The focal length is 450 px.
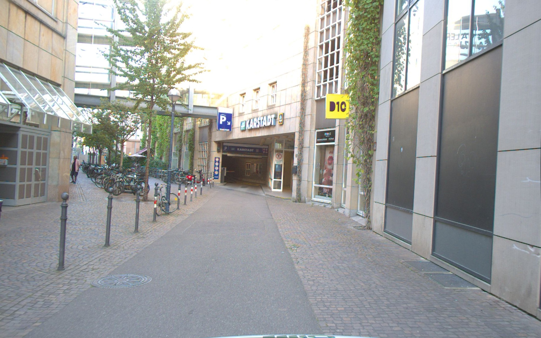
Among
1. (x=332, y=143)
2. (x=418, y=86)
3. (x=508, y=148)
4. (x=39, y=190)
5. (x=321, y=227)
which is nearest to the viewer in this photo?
(x=508, y=148)

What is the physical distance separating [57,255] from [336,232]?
6.25 metres

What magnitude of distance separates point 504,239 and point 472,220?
95 cm

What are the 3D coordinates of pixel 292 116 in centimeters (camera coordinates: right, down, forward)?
(86, -239, 2303)

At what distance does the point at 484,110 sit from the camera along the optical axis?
6.34 m

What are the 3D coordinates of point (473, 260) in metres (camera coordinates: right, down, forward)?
(2.80, 1.26, 6.40)

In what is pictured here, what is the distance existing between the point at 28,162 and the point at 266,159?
82.1 ft

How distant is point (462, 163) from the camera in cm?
687

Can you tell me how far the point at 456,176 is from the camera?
23.4ft

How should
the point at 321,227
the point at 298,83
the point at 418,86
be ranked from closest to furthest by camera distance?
the point at 418,86 → the point at 321,227 → the point at 298,83

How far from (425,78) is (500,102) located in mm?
2694

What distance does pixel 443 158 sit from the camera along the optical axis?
7.61m

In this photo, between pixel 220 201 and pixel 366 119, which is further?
pixel 220 201

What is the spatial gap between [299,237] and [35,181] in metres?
9.64

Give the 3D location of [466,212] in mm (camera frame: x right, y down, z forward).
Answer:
(2846, 648, 6748)

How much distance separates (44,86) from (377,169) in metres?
10.8

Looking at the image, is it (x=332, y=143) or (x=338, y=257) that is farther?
(x=332, y=143)

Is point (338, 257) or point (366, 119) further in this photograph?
point (366, 119)

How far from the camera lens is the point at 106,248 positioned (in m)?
8.47

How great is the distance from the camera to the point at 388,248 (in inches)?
353

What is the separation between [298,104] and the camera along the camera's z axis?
2239cm

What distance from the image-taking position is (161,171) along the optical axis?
43.1 meters

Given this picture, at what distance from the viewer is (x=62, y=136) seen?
15.8 metres
